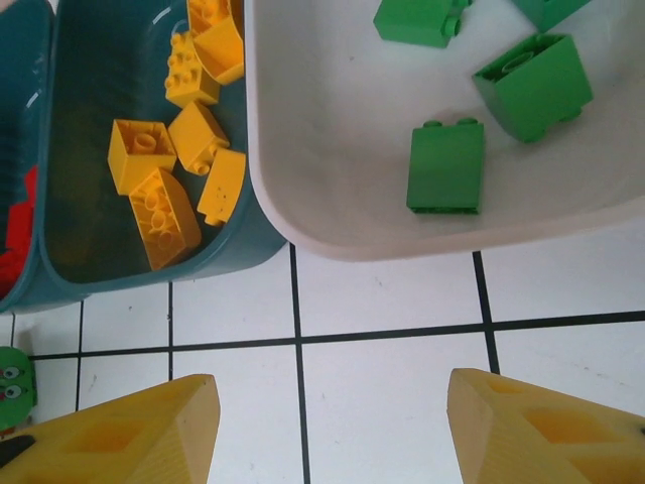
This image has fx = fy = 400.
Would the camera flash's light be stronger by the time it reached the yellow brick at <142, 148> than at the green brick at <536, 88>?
No.
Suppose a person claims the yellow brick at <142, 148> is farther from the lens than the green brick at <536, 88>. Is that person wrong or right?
Right.
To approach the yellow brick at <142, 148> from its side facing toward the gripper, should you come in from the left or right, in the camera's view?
Right.
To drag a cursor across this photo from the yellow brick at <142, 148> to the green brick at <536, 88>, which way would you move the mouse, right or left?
Right.
